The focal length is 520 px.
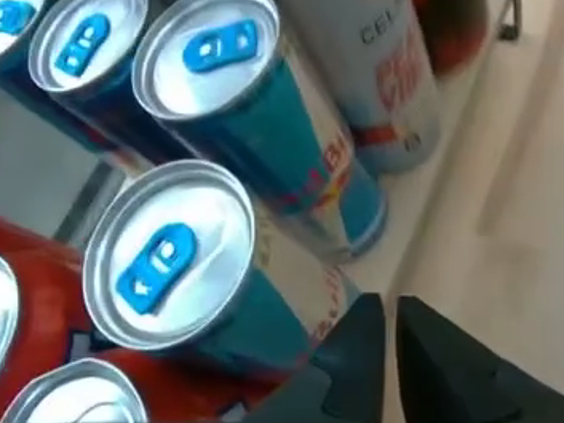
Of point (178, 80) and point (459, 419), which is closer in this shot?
point (459, 419)

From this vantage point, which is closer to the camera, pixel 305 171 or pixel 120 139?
pixel 305 171

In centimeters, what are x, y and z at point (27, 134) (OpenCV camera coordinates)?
(-88.5, -26.8, 193.6)

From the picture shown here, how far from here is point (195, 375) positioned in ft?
0.492

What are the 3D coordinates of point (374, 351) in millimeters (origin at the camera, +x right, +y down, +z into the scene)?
(14, 21, 75)

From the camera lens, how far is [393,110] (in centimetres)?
22.1

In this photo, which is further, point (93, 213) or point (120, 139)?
point (93, 213)

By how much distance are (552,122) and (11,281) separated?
0.280m

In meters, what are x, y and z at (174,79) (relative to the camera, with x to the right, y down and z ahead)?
(-0.032, -0.040, 0.164)

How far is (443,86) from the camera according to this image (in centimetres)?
27.5

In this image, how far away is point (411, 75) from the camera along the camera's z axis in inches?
8.37

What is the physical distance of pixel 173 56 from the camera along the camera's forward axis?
16.8 cm

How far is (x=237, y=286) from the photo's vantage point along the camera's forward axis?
125mm

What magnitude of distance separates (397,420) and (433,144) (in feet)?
0.476

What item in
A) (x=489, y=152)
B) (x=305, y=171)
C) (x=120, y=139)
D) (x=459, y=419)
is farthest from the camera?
(x=489, y=152)

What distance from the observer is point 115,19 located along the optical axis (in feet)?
0.626

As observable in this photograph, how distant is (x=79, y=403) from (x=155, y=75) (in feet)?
0.323

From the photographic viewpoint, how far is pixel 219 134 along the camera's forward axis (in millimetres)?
159

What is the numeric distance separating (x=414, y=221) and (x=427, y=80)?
2.74 inches

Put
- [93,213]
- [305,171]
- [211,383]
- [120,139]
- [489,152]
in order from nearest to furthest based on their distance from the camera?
[211,383]
[305,171]
[120,139]
[489,152]
[93,213]

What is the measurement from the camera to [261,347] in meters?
0.142

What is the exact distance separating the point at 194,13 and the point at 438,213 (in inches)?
7.29

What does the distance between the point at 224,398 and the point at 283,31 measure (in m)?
0.109
